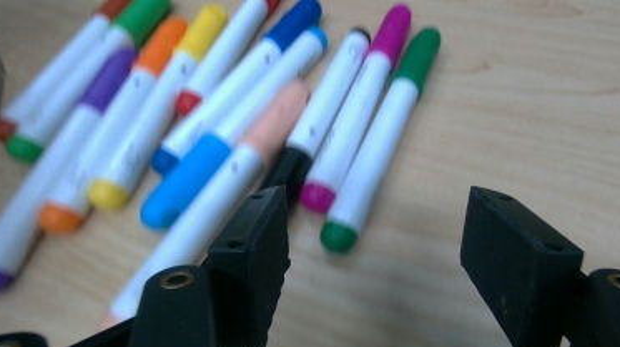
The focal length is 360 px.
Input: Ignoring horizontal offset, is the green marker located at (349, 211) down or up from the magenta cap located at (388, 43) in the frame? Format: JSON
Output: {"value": "down"}
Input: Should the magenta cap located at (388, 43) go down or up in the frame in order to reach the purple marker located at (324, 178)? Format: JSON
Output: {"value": "down"}
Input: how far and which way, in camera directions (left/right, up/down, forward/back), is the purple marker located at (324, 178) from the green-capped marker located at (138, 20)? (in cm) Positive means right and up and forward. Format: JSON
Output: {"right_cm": 11.3, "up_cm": -9.7, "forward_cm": -6.3}
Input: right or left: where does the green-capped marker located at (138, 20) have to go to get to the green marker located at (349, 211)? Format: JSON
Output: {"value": "right"}
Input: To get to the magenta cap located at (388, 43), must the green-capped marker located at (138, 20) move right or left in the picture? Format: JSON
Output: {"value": "right"}
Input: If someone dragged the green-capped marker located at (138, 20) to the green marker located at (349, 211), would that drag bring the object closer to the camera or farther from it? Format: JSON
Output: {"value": "closer"}
